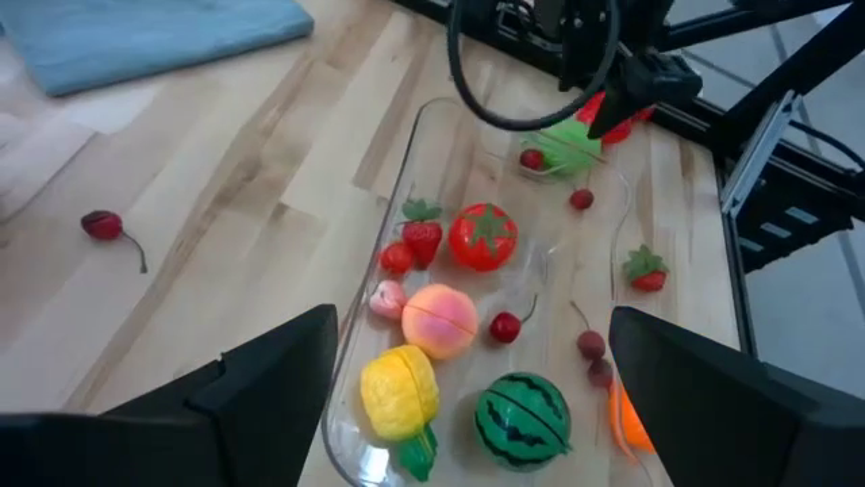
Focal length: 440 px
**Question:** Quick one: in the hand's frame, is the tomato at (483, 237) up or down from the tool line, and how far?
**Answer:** down by 52 mm

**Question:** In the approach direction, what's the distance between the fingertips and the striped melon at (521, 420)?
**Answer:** 118 mm

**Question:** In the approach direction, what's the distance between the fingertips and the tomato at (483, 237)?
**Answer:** 223 mm

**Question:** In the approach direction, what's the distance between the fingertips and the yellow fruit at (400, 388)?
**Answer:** 121 mm

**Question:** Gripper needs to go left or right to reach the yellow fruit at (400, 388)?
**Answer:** left

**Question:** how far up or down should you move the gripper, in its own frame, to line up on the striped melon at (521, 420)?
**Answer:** down by 134 mm

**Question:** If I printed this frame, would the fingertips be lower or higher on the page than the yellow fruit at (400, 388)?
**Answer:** higher

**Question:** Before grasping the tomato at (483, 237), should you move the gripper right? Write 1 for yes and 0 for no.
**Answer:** 1

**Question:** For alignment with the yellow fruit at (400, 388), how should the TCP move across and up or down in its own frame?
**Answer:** left by 32 mm, down by 114 mm

